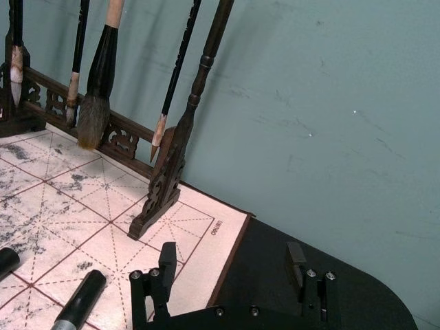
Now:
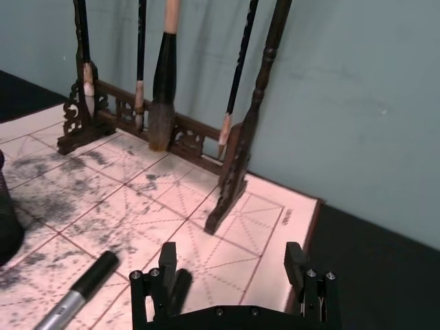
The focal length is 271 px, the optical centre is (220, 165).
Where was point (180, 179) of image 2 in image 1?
[110, 183]
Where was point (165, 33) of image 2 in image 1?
[106, 25]
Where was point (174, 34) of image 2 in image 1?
[116, 29]
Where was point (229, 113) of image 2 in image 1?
[164, 114]
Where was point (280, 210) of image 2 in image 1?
[210, 220]
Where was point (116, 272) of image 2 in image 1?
[13, 274]
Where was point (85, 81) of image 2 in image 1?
[13, 65]
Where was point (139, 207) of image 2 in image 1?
[57, 206]
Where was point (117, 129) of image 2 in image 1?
[46, 126]
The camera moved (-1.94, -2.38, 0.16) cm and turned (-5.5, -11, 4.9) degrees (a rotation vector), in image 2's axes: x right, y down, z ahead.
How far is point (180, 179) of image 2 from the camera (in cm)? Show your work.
Match in image 1: (110, 183)
Lens distortion: small
Corrected for the turn = (110, 183) rotated by (5.5, 11, -4.9) degrees = (168, 163)
Disparity in y = 163 - 179 = -16 px
Pixels from centre = 163 - 165 = -2 px
Depth = (focal length * move down - pixels from centre * move ahead) / disparity = (271 * (-2.38) - (-2) * 0.16) / (-16) = (-644.98 - (-0.32)) / (-16) = -644.66 / (-16) = 40.3 cm
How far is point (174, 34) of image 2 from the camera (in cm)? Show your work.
Match in image 1: (116, 29)
Lens distortion: small
Corrected for the turn = (116, 29) rotated by (5.5, 11, -4.9) degrees = (156, 11)
Disparity in y = 11 - 34 = -23 px
Pixels from centre = 11 - 165 = -154 px
Depth = (focal length * move down - pixels from centre * move ahead) / disparity = (271 * (-2.38) - (-154) * 0.16) / (-23) = (-644.98 - (-24.64)) / (-23) = -620.34 / (-23) = 27.0 cm
